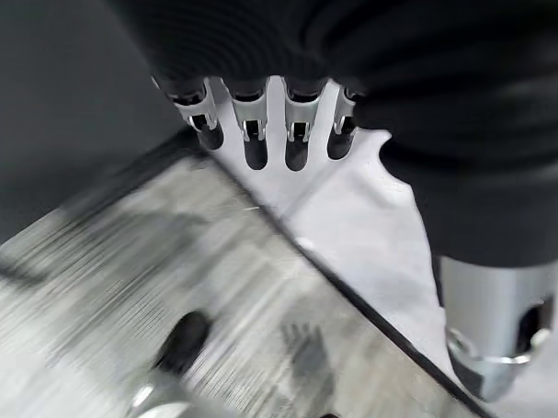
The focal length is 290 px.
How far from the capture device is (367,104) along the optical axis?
0.215ft

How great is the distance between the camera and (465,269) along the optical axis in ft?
0.238

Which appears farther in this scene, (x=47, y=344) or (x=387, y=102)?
(x=47, y=344)

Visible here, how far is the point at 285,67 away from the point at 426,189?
0.153 feet

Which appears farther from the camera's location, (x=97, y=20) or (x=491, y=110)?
(x=97, y=20)

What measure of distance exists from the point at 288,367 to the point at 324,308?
14.9 centimetres

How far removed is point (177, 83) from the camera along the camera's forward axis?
0.098 meters

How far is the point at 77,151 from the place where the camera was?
0.912ft

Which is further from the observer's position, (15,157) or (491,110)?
(15,157)

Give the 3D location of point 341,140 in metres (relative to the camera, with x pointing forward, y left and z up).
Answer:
(0.171, -0.037, 0.040)

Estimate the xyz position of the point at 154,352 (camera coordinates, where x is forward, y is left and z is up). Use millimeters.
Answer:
(560, 243, -282)

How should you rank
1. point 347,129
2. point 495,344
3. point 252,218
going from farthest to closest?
1. point 252,218
2. point 347,129
3. point 495,344

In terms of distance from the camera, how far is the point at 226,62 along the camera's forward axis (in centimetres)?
7.9

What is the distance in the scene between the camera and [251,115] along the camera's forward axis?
154 mm

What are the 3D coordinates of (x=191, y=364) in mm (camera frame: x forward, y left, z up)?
(566, 174, -311)

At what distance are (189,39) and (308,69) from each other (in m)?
0.030

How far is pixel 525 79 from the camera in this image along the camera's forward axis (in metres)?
0.045

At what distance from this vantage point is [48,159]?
26.2 centimetres

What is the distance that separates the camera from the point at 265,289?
64.7 centimetres

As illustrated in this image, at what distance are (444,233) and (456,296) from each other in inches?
0.89

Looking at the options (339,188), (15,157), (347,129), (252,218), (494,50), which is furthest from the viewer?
(252,218)

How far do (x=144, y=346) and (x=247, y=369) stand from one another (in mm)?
209

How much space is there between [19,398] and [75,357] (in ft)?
0.340
